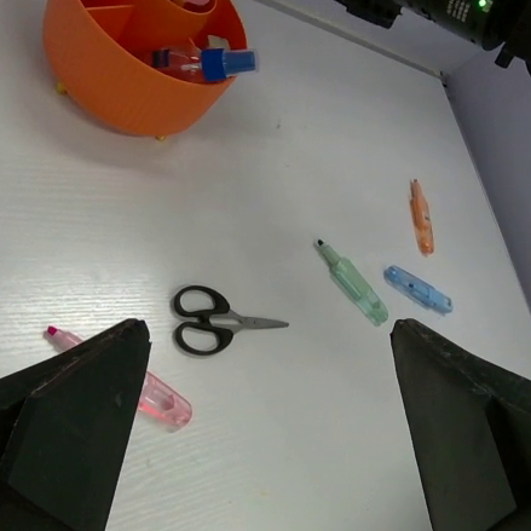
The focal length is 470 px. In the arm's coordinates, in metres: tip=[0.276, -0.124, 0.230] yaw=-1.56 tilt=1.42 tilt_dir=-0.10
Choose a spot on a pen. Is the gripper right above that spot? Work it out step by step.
Pen: pixel (161, 402)
Spot straight below the gripper: (79, 431)
Offset right in the image ≈ 0.049 m
Offset up in the image ≈ 0.023 m
Image right, in the arm's axes = (cos(yaw), sin(yaw)) = (cos(-1.56), sin(-1.56)) = (0.011, -1.000)
Image up, in the arm's axes = (-sin(yaw), cos(yaw)) = (1.000, 0.011)
Move = offset right × image right + offset up × image up = 0.049 × (0.011, -1.000) + 0.023 × (1.000, 0.011) = (0.024, -0.049) m
Target = tip + move = (0.276, -0.124) + (0.024, -0.049) = (0.300, -0.173) m
Distance to move = √(0.024² + (-0.049)²) = 0.055 m
Lined up (within 0.02 m)? 0.055 ≥ 0.02, so no
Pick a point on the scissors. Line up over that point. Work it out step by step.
Scissors: pixel (220, 311)
Spot straight below the gripper: (79, 431)
Offset right in the image ≈ 0.094 m
Offset up in the image ≈ 0.107 m
Image right, in the arm's axes = (cos(yaw), sin(yaw)) = (cos(-1.56), sin(-1.56)) = (0.011, -1.000)
Image up, in the arm's axes = (-sin(yaw), cos(yaw)) = (1.000, 0.011)
Move = offset right × image right + offset up × image up = 0.094 × (0.011, -1.000) + 0.107 × (1.000, 0.011) = (0.108, -0.093) m
Target = tip + move = (0.276, -0.124) + (0.108, -0.093) = (0.384, -0.217) m
Distance to move = √(0.108² + (-0.093)²) = 0.143 m
Already lined up (within 0.02 m)? 0.143 ≥ 0.02, so no
